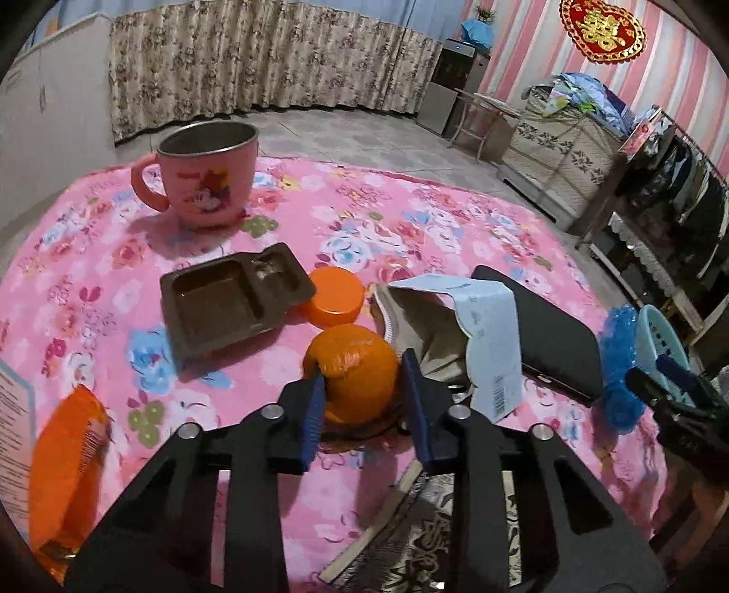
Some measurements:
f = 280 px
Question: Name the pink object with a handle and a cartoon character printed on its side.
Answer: A mug

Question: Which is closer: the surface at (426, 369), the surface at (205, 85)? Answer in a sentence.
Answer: Weighing the surface at (426, 369) against the surface at (205, 85) for camera distance, the nearer is the surface at (426, 369).

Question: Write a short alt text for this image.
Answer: A robotic gripper grasps an orange fruit over a cluttered, flower-patterned table.

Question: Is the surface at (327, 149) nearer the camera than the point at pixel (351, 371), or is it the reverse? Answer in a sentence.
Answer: For the surface at (327, 149) versus the point at pixel (351, 371), closer to the camera is the point at pixel (351, 371).

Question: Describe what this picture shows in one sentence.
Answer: A dark gripper holds a round orange fruit above a table with a pink floral tablecloth and assorted items on it, in a room with curtains, striped walls and a clothes rack in the background.

